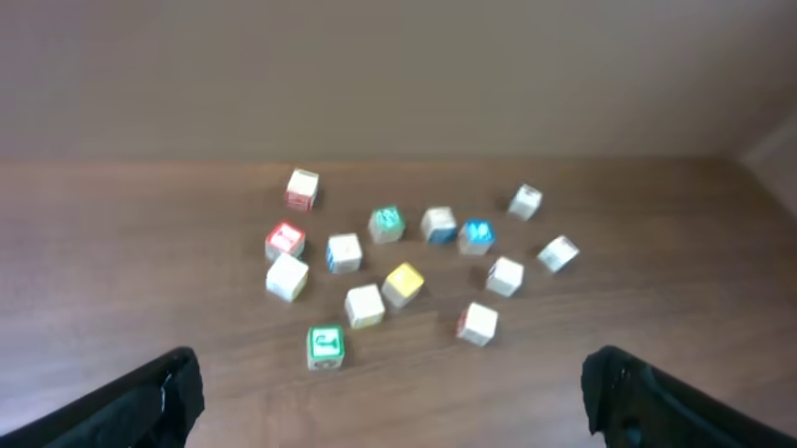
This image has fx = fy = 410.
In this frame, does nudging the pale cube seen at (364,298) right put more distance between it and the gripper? No
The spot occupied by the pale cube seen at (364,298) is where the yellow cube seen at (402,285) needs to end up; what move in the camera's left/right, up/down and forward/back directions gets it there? Left: 38 mm, then down: 10 mm, then back: 18 mm
